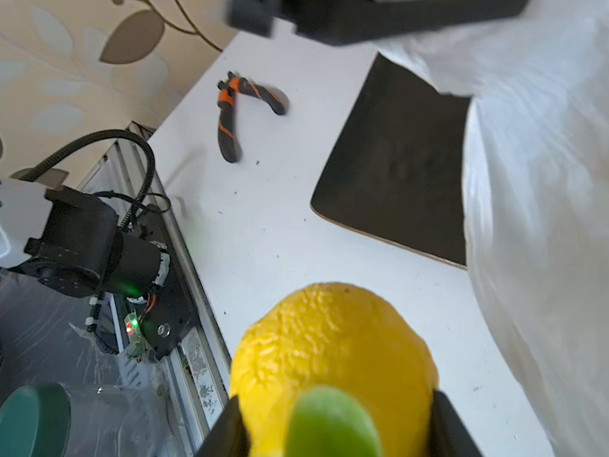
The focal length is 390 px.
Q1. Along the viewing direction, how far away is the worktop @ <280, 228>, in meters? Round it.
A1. 0.42m

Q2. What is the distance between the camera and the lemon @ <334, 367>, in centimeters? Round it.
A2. 9cm

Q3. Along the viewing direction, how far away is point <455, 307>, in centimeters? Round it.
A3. 29cm

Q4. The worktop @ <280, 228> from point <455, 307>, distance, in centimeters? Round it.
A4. 20cm

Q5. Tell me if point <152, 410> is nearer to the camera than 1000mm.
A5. yep

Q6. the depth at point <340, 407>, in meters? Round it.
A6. 0.08m

